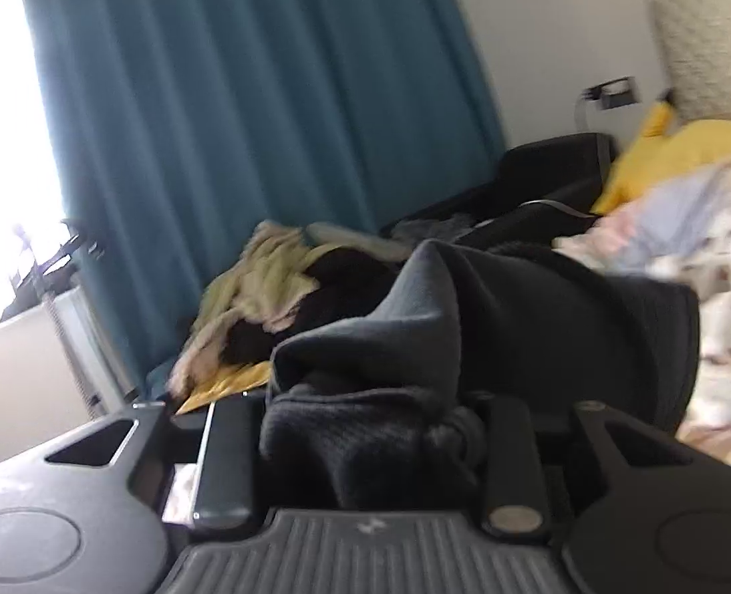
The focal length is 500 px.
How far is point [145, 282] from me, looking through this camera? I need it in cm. 156
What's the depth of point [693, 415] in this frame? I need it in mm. 367
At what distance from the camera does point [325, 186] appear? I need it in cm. 173
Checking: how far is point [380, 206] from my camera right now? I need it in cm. 182
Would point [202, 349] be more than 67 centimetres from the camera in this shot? Yes.
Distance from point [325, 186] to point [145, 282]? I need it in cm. 71
